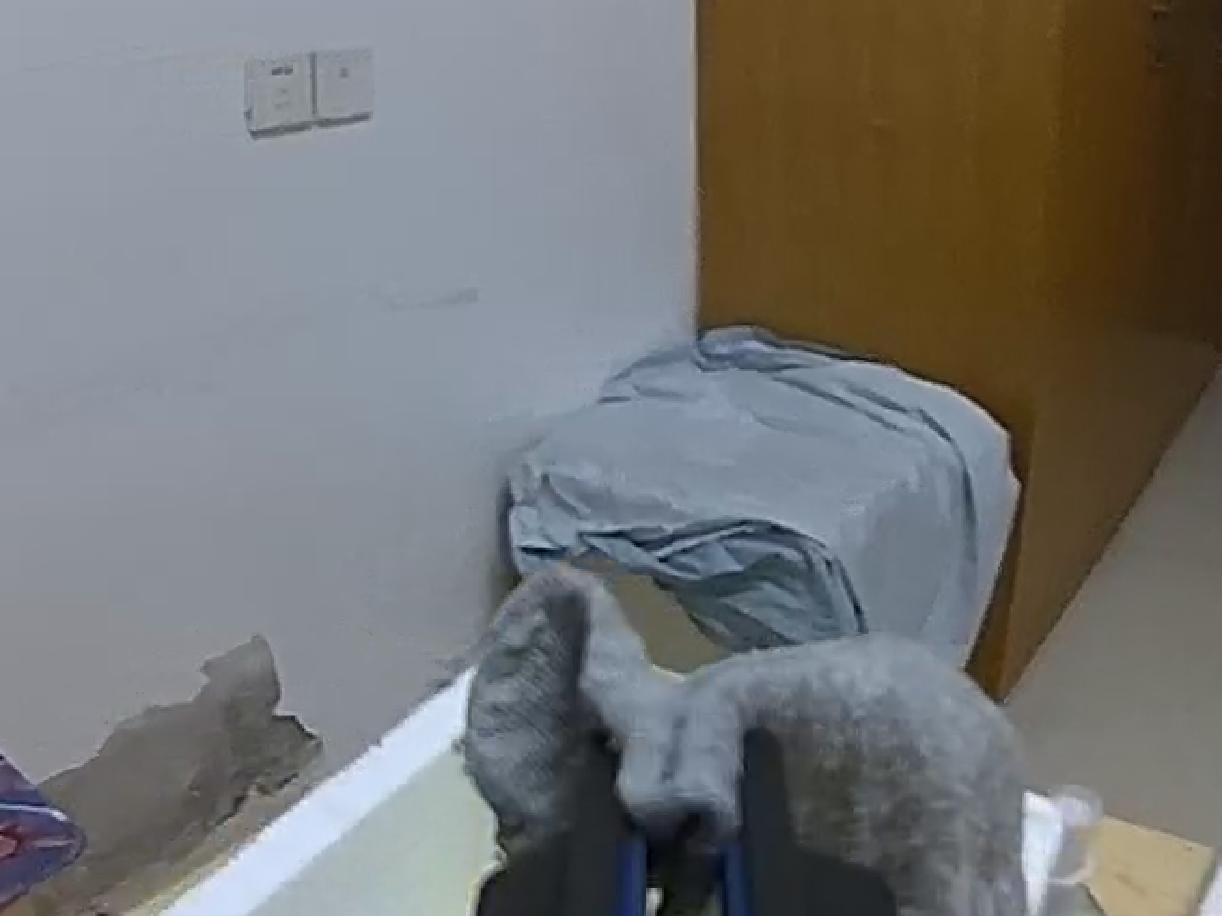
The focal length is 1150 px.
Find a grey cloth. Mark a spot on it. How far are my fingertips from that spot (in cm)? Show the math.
Where the fingertips would meet: at (687, 787), depth: about 12.9 cm
Grey cloth: at (805, 493), depth: about 141.4 cm
Forward = object depth - fingertip depth = 141.4 - 12.9 = 128.5 cm
Right of the fingertips: about 15.6 cm
Down from the fingertips: about -1.1 cm
Distance = sqrt(forward^2 + right^2 + down^2) = sqrt(128.5^2 + 15.6^2 + (-1.1)^2) = 129.4 cm
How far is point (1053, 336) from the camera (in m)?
1.64
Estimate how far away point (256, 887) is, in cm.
24.7
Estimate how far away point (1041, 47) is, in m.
1.43
